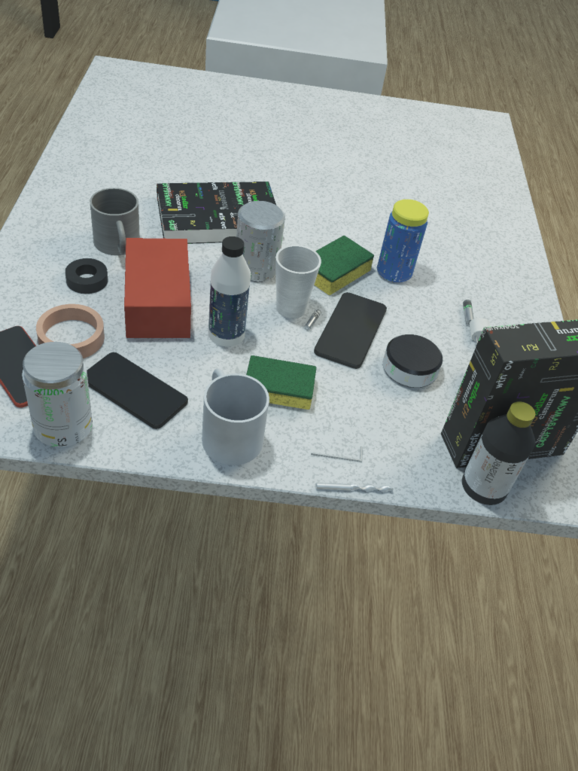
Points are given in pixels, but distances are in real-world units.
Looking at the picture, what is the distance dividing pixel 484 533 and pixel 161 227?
3.681 ft

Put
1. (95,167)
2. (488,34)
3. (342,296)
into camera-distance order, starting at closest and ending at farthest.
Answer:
(342,296) < (95,167) < (488,34)

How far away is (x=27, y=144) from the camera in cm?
286.6

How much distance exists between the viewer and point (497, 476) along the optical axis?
96.5 cm

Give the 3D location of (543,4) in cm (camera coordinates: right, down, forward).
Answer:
(146.2, -218.7, 443.4)

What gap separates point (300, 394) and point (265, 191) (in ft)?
1.602

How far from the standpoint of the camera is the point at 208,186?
4.524ft

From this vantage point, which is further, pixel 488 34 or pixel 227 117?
pixel 488 34

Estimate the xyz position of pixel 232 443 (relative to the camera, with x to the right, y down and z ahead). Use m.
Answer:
(-0.071, 0.072, 0.972)

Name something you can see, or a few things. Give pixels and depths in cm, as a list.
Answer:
- can (412, 361): 112.6 cm

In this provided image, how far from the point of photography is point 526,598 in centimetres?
181.2

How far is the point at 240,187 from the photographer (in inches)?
54.68

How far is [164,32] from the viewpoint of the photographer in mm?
3628

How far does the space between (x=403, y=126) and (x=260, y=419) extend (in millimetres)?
968

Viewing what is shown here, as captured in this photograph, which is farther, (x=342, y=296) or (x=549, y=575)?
(x=549, y=575)

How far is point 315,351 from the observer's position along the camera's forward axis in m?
1.157

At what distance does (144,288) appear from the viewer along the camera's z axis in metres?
1.124

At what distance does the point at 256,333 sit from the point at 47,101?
2368 mm
